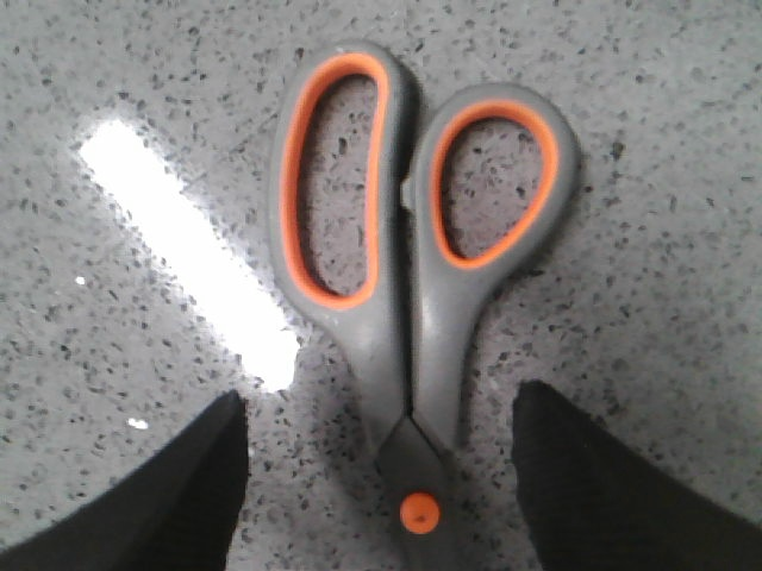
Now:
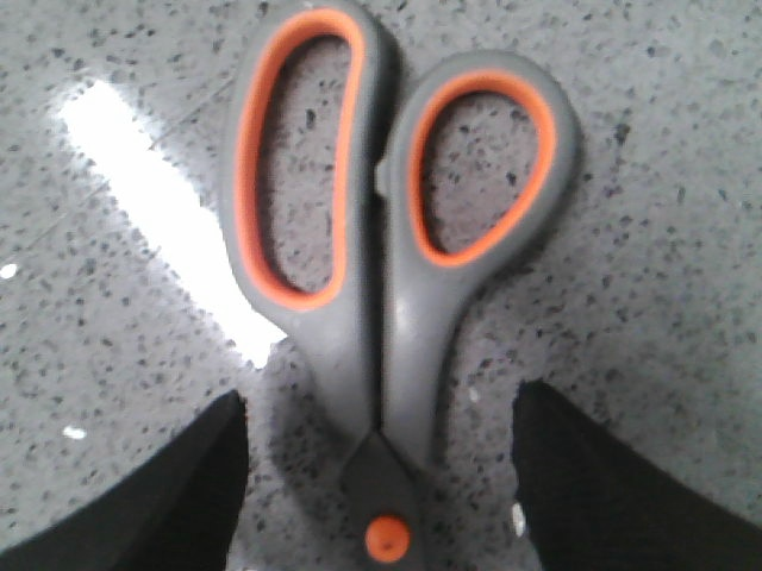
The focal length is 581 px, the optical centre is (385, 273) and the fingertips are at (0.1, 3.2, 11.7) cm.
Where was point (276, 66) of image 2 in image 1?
[313, 101]
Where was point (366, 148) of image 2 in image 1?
[392, 168]
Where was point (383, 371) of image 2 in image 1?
[413, 363]
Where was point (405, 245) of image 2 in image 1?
[429, 250]
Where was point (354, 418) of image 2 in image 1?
[387, 405]
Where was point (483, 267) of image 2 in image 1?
[499, 269]
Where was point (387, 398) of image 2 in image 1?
[417, 386]
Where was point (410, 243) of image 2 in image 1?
[433, 248]
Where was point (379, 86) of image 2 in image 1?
[401, 115]
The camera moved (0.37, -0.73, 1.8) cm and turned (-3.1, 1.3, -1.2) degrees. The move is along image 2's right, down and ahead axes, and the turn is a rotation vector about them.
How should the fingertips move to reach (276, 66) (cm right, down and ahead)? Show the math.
Match in image 1: (313, 101)
Lens distortion: small
Corrected for the turn = (313, 101) rotated by (3.1, -1.3, 1.2) degrees = (302, 64)
Parallax in x = 302 - 276 = 26 px
Pixels from centre = 302 - 385 = -83 px
Depth = (focal length * move right - pixels from centre * move ahead) / parallax = (581 * 0.37 - (-83) * 1.8) / 26 = (214.97 - (-149.4)) / 26 = 364.37 / 26 = 14.0 cm
Right of the camera = (x - centre x) * depth / focal length = (276 - 385) * 14.0 / 581 = -2.6 cm
Down from the camera = (y - centre y) * depth / focal length = (66 - 273) * 14.0 / 581 = -5.0 cm
From the fingertips = (right, down, depth) - fingertips = (-2.6, -5.0, 14.0) - (0.1, 3.2, 11.7) = (-2.7, -8.2, 2.3) cm
Is that point where the fingertips would close? no
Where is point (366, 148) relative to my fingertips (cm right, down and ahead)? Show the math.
Match in image 1: (392, 168)
Lens distortion: small, but there's too little parallax to triangulate reliably
Depth ~ 13.0 cm
Right of the camera = (x - centre x) * depth / focal length = (366 - 385) * 13.0 / 581 = -0.4 cm
Down from the camera = (y - centre y) * depth / focal length = (148 - 273) * 13.0 / 581 = -2.8 cm
From the fingertips = (right, down, depth) - fingertips = (-0.4, -2.8, 13.0) - (0.1, 3.2, 11.7) = (-0.5, -6.0, 1.3) cm
Is that point where the fingertips would close? no
